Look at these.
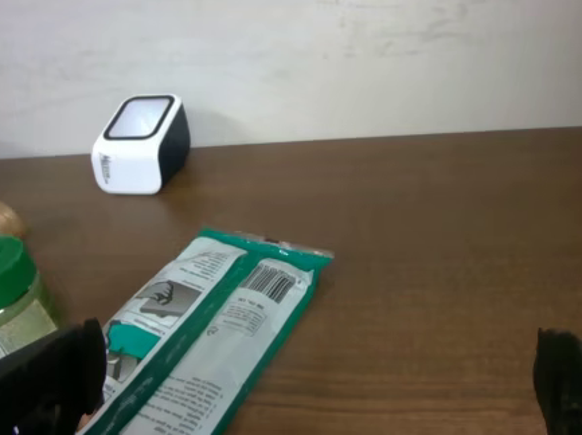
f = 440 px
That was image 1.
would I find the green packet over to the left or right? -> left
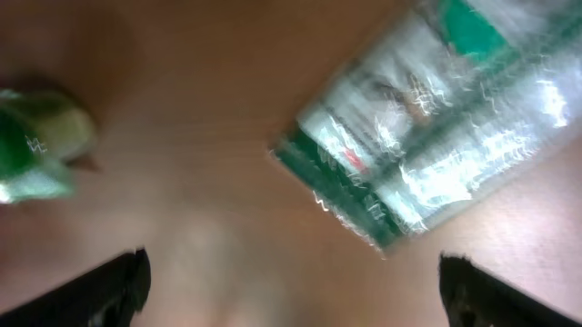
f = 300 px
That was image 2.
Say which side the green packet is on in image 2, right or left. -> right
